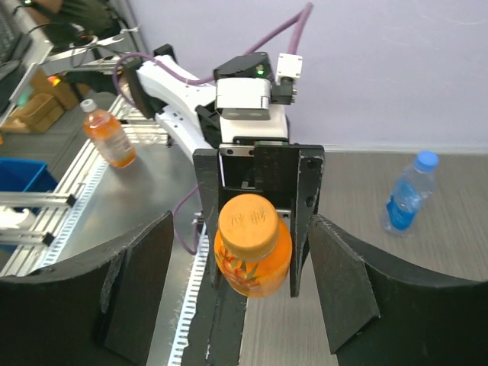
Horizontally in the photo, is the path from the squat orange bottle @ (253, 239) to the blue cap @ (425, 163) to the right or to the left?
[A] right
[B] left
A
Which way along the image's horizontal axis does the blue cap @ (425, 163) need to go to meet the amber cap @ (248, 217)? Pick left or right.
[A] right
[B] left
B
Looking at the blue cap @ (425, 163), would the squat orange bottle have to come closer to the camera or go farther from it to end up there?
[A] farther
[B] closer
A
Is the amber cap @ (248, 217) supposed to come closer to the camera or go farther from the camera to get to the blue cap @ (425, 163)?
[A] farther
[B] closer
A
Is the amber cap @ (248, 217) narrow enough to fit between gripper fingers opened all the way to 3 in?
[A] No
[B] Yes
B
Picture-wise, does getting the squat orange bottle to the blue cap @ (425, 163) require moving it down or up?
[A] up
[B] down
A
